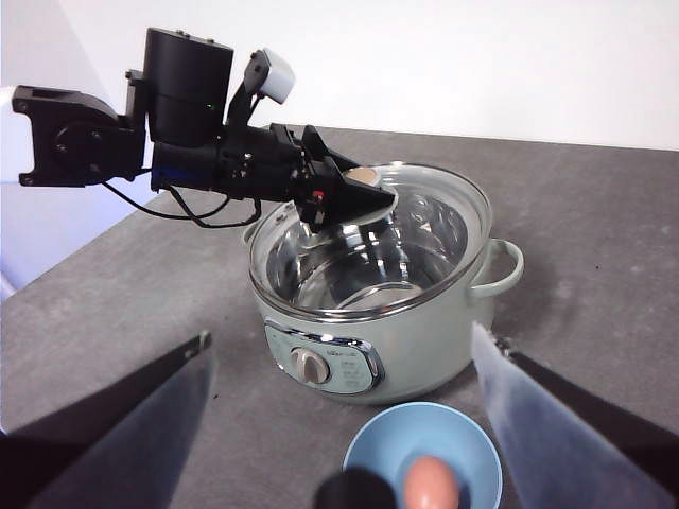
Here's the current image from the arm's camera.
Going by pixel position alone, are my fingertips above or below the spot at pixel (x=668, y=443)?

The fingertips appear above the spot at pixel (x=668, y=443) in the camera image.

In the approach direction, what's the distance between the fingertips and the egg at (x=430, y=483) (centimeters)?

16.4 cm ahead.

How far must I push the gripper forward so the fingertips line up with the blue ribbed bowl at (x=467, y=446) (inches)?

Roughly 7.7 in.

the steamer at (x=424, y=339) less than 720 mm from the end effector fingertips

yes

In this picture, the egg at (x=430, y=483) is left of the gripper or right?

That's right.

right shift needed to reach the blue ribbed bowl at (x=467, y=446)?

yes

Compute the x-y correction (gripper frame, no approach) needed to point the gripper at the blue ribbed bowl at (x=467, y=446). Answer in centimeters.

You'd move 9.9 cm to the right and 21.9 cm down.

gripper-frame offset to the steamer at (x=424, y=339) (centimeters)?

In the end effector's frame, the offset from the fingertips to the steamer at (x=424, y=339) is 6.6 cm to the right, 14.5 cm down and 23.9 cm forward.

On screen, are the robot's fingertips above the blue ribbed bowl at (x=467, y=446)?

Yes.

